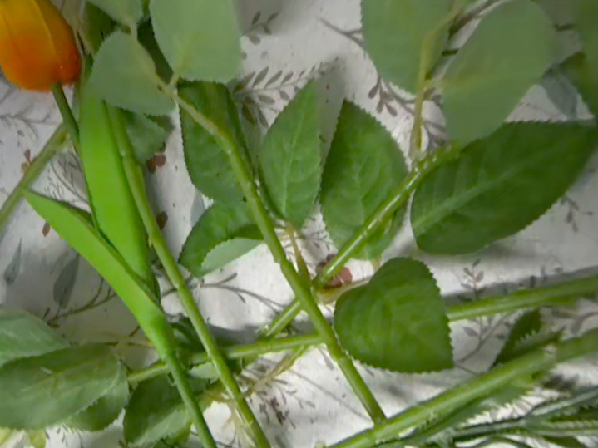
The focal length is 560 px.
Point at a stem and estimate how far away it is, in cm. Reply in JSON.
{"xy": [53, 150], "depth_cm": 28.4}
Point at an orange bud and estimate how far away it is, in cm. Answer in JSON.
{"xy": [37, 49], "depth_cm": 24.1}
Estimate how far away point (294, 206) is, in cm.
19.8
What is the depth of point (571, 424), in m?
0.15
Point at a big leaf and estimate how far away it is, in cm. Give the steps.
Location: (486, 191)
Endpoints: (413, 232), (597, 130)
Size in the image = √((597 − 413)² + (232 − 130)²) = 210 px
Real size ≈ 6.1 cm
Depth = focal length × real size ÷ size in the image = 560 × 6.1 ÷ 210 = 16.3 cm
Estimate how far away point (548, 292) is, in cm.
16.7
